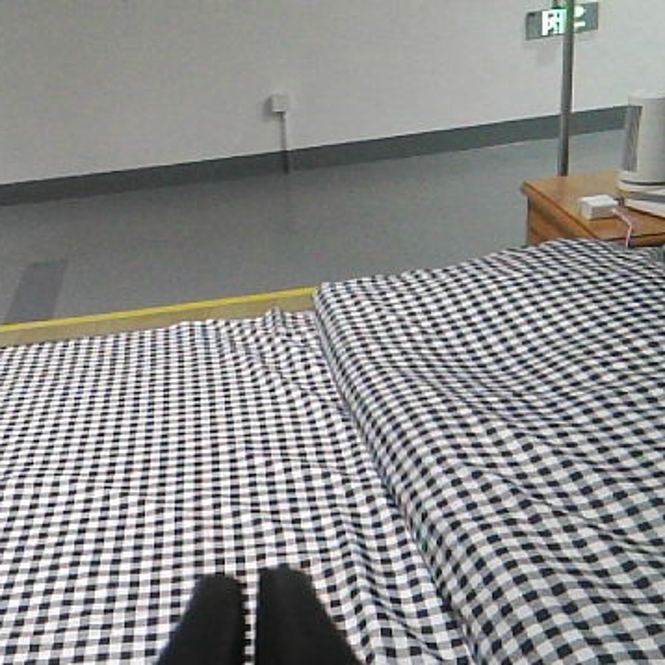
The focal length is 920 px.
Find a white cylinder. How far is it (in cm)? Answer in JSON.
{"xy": [656, 112], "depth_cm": 182.7}
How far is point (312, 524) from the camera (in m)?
0.94
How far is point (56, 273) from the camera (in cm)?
361.5
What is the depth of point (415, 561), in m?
0.86
